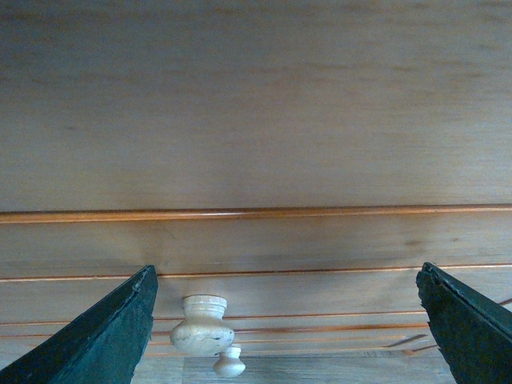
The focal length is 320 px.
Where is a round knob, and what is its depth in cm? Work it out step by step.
Position in the image: (203, 323)
Edges: (202, 295), (202, 355)
Size in pixels = 355 - 295 = 60 px
Physical size ≈ 2.1 cm
Distance from the camera = focal length * physical size / size in pixels = 320 * 2.1 / 60 = 11.2 cm
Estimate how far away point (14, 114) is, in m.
0.049
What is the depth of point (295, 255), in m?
0.092
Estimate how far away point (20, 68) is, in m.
0.042
